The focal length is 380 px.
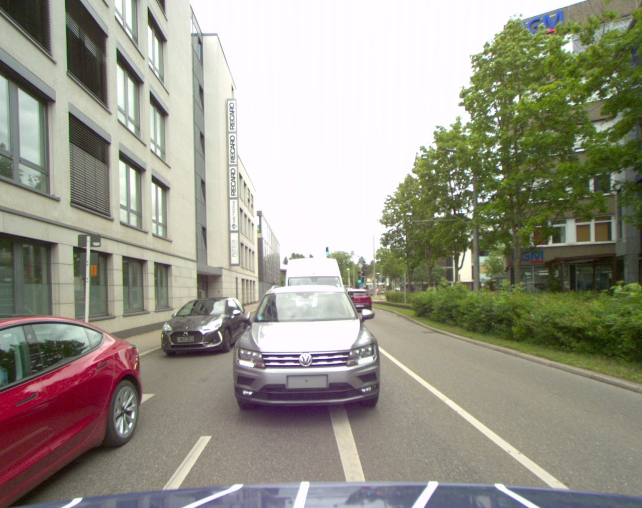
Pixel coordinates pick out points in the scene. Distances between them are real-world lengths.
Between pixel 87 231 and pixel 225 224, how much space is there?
732 inches

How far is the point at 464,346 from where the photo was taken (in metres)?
11.3

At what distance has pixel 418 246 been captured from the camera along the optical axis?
4109 centimetres

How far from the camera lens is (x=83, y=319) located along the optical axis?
10.3 meters

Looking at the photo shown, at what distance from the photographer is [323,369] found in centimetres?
415

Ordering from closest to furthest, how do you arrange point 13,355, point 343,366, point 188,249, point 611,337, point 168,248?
point 13,355 → point 343,366 → point 611,337 → point 168,248 → point 188,249

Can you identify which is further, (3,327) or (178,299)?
(178,299)

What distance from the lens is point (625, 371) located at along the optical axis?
672cm

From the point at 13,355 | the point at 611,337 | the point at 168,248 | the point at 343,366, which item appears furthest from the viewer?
the point at 168,248

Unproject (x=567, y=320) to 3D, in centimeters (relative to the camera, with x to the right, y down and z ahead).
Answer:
(528, 146, 828)

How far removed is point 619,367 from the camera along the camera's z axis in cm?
702

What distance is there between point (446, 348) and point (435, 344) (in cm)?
93

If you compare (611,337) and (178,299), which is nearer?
(611,337)

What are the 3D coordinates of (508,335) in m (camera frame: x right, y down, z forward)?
(5.06, 2.26, 10.36)

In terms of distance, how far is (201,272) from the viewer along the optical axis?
75.4ft

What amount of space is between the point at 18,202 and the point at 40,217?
0.70 meters

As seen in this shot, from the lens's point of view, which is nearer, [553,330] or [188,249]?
[553,330]

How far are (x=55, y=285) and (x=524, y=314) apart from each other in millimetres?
11861

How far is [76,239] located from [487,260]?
53455 mm

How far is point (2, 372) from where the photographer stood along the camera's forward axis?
262 centimetres

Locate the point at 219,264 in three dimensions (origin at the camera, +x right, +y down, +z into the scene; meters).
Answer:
(-7.63, 0.81, 27.96)

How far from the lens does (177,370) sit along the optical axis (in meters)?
8.17

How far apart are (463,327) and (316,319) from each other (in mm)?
8721
